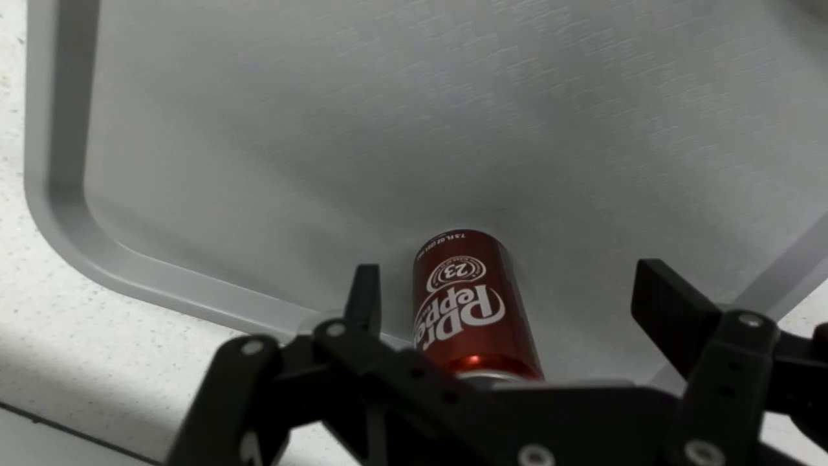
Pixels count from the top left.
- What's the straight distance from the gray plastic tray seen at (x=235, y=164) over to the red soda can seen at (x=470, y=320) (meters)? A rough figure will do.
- about 0.15 metres
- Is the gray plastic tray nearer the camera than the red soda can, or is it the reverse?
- the red soda can
